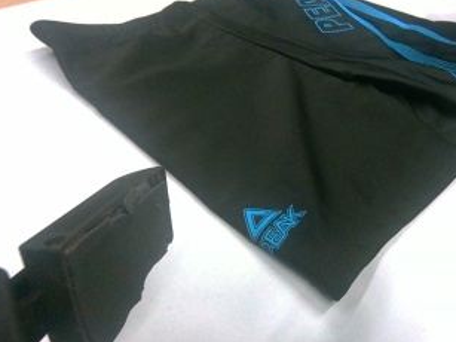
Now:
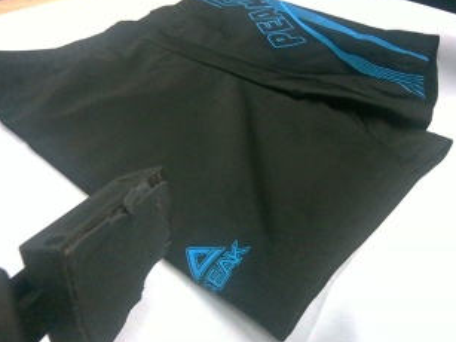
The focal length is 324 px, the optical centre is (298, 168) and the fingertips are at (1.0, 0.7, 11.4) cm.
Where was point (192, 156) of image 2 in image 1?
[246, 127]
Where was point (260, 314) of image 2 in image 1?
[315, 274]
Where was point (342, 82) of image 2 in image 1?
[391, 67]
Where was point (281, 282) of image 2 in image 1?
[336, 245]
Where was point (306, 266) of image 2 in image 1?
[360, 234]
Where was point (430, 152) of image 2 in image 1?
out of view
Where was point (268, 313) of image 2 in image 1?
[322, 273]
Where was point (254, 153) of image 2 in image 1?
[306, 128]
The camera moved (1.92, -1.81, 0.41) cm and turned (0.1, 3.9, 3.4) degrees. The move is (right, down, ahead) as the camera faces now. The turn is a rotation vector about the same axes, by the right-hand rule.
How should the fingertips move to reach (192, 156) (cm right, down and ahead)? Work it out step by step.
Same point in image 1: (246, 127)
Lens distortion: small
Corrected for the turn = (246, 127) rotated by (-0.1, -3.9, -3.4) degrees = (221, 131)
Disparity in x = 221 - 192 = 29 px
Pixels from centre = 221 - 298 = -77 px
Depth = (focal length * move right - pixels from centre * move ahead) / disparity = (324 * 1.92 - (-77) * 0.41) / 29 = (622.08 - (-31.57)) / 29 = 653.65 / 29 = 22.5 cm
Right of the camera = (x - centre x) * depth / focal length = (192 - 298) * 22.5 / 324 = -7.4 cm
Down from the camera = (y - centre y) * depth / focal length = (156 - 168) * 22.5 / 324 = -0.8 cm
Offset = (right, down, depth) - fingertips = (-7.4, -0.8, 22.5) - (1.0, 0.7, 11.4) = (-8.4, -1.5, 11.1) cm
If I closed now, would that point be between the fingertips? no
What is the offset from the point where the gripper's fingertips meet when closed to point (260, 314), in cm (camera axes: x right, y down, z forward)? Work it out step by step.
Same point in image 1: (315, 274)
Lens distortion: small
Corrected for the turn = (315, 274) rotated by (-0.1, -3.9, -3.4) degrees = (299, 274)
Disparity in y = 274 - 314 = -40 px
Pixels from centre = 274 - 168 = 106 px
Depth = (focal length * move down - pixels from centre * move ahead) / disparity = (324 * (-1.81) - 106 * 0.41) / (-40) = (-586.44 - 43.46) / (-40) = -629.9 / (-40) = 15.7 cm
Right of the camera = (x - centre x) * depth / focal length = (260 - 298) * 15.7 / 324 = -1.8 cm
Down from the camera = (y - centre y) * depth / focal length = (314 - 168) * 15.7 / 324 = 7.1 cm
Offset = (right, down, depth) - fingertips = (-1.8, 7.1, 15.7) - (1.0, 0.7, 11.4) = (-2.8, 6.4, 4.3) cm
If I closed now, would that point be between the fingertips? no
